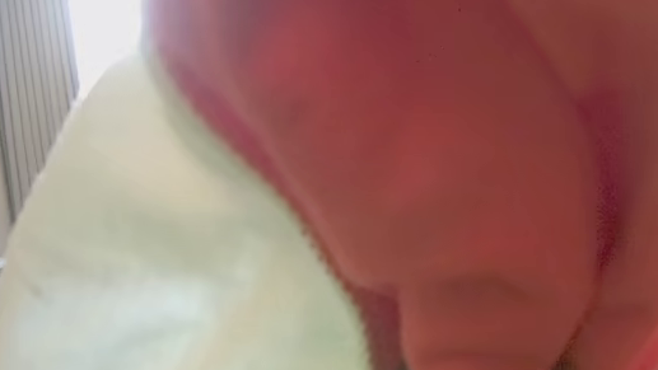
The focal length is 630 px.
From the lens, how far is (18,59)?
3.45m

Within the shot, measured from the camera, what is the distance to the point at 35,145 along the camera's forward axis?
345.1cm

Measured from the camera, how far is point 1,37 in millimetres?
3441

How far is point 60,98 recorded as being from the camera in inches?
136.74
